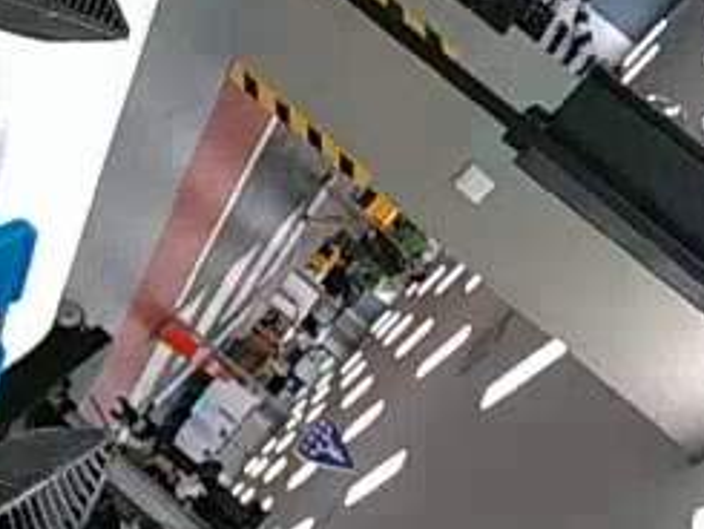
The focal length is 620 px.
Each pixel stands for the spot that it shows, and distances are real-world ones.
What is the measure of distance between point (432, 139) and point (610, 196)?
3.556 feet

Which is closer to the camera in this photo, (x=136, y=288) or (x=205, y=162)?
(x=205, y=162)

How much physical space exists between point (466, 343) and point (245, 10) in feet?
18.13

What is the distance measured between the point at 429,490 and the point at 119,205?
3.60 metres

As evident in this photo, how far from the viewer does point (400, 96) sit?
2499 mm

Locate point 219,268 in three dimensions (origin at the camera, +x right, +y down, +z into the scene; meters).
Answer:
(-1.191, 0.039, 5.591)

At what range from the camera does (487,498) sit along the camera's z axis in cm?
427.9

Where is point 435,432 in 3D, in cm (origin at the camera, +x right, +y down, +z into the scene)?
(81.0, 164.3, 608.7)

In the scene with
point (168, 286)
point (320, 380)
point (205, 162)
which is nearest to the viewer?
point (205, 162)

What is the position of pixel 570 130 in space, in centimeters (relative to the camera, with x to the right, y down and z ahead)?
(54.9, -33.7, 156.6)

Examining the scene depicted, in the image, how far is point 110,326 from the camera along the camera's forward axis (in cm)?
405.6

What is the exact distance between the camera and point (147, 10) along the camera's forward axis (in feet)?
1.81

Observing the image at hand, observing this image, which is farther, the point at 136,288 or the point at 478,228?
the point at 136,288

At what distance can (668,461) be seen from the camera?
293.2cm

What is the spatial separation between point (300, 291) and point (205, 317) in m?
3.88

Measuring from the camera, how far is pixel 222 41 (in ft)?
8.37

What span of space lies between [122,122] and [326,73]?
2.770ft

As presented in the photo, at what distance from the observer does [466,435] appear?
539.2cm

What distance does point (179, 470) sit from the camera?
2772mm

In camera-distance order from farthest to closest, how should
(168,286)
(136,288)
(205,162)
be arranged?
(168,286), (136,288), (205,162)

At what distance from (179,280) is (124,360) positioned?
955 mm

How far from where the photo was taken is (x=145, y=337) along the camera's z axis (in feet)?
16.76

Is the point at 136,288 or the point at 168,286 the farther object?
the point at 168,286
